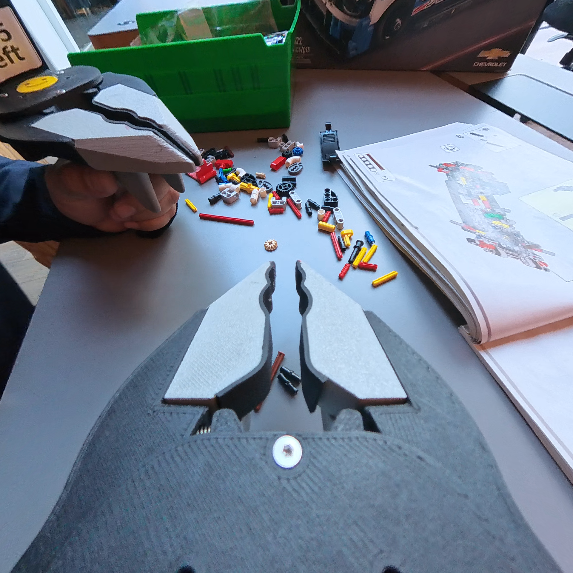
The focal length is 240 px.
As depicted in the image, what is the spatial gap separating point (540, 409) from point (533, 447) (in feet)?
0.071

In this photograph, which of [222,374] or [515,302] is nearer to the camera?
[222,374]

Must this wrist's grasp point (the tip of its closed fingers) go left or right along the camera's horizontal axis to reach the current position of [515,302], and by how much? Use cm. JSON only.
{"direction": "right", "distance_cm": 15.0}

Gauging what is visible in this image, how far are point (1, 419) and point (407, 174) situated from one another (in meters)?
0.400

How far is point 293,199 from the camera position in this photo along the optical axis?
25.6cm

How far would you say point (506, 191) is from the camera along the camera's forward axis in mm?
229

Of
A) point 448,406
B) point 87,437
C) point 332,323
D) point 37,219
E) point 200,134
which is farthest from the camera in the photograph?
point 200,134

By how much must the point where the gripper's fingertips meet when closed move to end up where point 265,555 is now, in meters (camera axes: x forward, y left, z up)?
(-0.115, 0.003, -0.056)

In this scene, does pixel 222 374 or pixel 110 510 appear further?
pixel 222 374

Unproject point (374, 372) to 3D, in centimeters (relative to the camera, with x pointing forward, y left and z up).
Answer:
(7.1, -2.6, -2.6)

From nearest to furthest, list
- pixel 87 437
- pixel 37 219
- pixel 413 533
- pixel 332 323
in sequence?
1. pixel 413 533
2. pixel 332 323
3. pixel 87 437
4. pixel 37 219

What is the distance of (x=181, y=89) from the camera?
31.4 cm

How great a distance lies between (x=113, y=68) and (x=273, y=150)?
21.3 cm

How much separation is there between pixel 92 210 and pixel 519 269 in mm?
354

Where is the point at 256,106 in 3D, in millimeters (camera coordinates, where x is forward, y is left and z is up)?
(333, 41, 249)

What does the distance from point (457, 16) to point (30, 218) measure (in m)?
0.640

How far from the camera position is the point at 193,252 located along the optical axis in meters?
0.237

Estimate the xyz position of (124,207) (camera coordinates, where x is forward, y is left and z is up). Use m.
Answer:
(0.204, 0.138, 0.067)

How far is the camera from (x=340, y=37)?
0.433 m

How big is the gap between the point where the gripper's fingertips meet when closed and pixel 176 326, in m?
0.108

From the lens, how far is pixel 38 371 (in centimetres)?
18.2

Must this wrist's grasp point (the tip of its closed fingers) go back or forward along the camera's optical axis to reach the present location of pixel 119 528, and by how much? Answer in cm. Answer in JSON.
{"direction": "back", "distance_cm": 11.3}

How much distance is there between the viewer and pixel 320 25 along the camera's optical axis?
1.409 ft

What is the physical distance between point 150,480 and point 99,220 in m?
0.262

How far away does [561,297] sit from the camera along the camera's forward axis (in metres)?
0.158

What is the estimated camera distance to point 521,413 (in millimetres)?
143

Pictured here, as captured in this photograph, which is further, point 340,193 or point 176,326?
point 340,193
